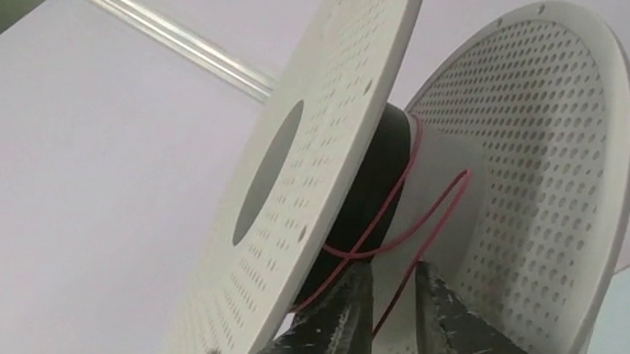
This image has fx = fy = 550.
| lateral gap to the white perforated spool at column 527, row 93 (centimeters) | right by 4.0 |
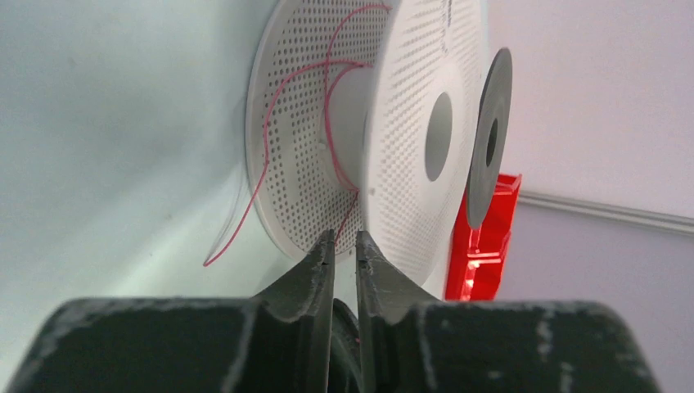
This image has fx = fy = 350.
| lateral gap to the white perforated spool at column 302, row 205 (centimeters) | left by 2.7 |
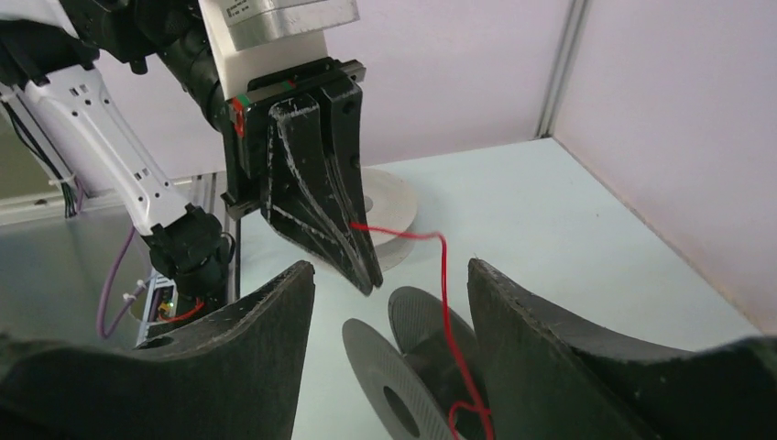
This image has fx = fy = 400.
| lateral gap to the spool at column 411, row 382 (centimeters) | right by 1.6 |
